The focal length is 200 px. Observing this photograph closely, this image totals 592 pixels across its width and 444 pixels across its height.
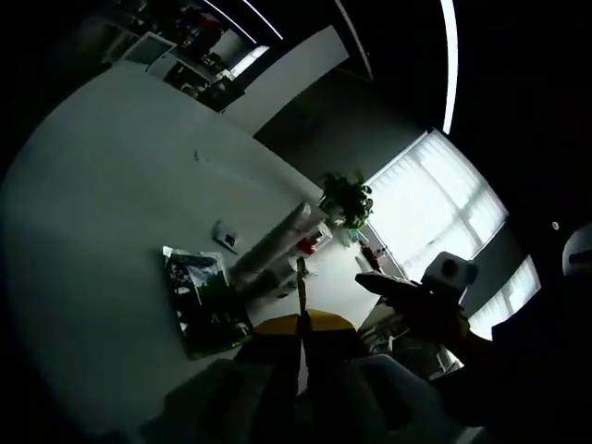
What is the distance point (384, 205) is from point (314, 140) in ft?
5.220

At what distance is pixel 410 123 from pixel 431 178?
0.966 meters

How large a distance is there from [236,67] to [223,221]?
567.2 cm

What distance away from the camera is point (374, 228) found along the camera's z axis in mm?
2479

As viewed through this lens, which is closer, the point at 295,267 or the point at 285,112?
the point at 295,267

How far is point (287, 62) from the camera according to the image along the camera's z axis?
6.959 ft

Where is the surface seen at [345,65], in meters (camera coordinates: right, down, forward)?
(0.913, -3.128, 2.877)

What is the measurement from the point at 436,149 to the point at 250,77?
2.931 meters

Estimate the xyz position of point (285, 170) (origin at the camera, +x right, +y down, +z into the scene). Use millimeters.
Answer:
(-92, -334, 1231)

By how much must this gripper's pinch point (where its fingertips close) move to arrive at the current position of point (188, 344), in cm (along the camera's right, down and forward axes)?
(-12.9, 9.4, 4.5)

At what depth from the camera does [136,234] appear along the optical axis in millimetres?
201

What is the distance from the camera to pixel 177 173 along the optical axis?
356 millimetres

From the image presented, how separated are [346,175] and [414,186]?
1014mm

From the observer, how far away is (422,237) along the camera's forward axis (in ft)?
7.107

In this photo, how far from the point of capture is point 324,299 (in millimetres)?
516

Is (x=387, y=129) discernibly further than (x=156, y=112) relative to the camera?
Yes

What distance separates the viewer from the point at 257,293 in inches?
10.60

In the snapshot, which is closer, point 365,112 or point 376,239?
point 376,239

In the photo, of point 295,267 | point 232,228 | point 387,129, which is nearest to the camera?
point 295,267

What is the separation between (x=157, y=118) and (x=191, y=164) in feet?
0.689

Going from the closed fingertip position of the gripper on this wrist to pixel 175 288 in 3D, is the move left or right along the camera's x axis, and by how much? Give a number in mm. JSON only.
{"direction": "left", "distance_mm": 160}

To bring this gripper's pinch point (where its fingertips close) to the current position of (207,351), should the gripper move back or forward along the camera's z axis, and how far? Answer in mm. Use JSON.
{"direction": "forward", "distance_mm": 59}

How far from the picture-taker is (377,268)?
147.6 centimetres

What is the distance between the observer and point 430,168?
2216 millimetres

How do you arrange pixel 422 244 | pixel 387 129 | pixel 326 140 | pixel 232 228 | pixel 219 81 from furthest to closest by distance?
1. pixel 326 140
2. pixel 387 129
3. pixel 422 244
4. pixel 219 81
5. pixel 232 228

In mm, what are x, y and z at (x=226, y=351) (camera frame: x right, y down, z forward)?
(-97, 170, 204)

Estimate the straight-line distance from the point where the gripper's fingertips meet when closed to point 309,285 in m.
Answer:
0.399
